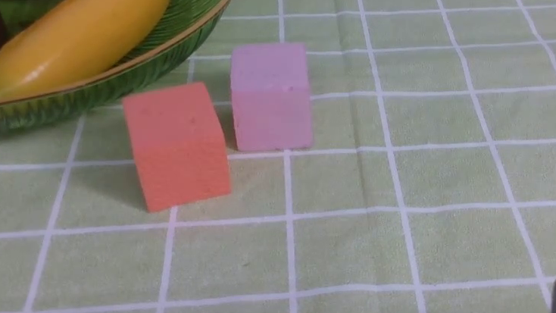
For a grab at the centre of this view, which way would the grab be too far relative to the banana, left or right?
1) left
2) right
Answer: 2) right
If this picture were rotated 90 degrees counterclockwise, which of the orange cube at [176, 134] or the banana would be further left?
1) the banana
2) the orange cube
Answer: 1) the banana
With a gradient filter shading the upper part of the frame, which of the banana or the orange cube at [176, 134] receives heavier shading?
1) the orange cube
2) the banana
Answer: 2) the banana
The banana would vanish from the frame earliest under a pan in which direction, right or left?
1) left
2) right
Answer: 2) right
